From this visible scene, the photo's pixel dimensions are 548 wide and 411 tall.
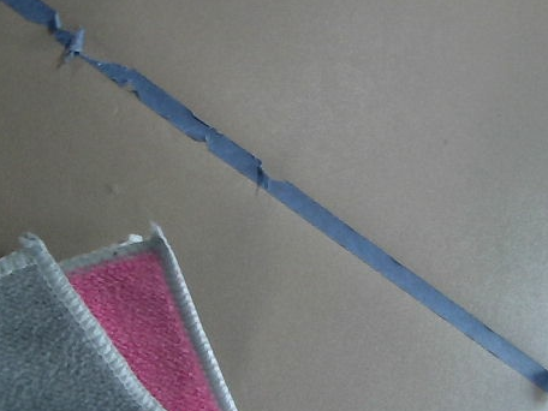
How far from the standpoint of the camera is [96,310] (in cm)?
19.5

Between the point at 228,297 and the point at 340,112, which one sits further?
the point at 340,112

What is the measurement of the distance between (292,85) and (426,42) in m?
0.09

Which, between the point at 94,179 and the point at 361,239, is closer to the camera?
the point at 94,179

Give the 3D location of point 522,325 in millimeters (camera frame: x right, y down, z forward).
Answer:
(123, 59, 286)

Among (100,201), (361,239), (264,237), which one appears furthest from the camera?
(361,239)

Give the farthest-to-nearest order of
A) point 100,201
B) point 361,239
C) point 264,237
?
point 361,239 > point 264,237 > point 100,201

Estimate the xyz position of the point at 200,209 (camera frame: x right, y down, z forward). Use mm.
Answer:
(-30, 2, 224)

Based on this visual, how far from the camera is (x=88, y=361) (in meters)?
0.19

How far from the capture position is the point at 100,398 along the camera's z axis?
7.33 inches

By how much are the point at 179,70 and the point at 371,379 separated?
15.5 cm

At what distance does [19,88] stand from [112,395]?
0.12 metres

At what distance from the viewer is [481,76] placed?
12.20 inches

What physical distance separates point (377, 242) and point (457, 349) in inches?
2.48

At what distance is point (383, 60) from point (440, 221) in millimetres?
85

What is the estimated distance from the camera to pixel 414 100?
0.28 metres

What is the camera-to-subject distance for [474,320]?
27.3 centimetres

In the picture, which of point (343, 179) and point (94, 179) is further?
point (343, 179)

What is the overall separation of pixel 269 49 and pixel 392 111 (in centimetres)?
6.9

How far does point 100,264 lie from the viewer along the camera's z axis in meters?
0.20

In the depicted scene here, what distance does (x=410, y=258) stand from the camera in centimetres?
26.5

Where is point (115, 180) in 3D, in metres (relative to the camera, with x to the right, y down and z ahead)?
(-0.061, -0.009, 0.212)

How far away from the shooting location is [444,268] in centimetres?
27.2
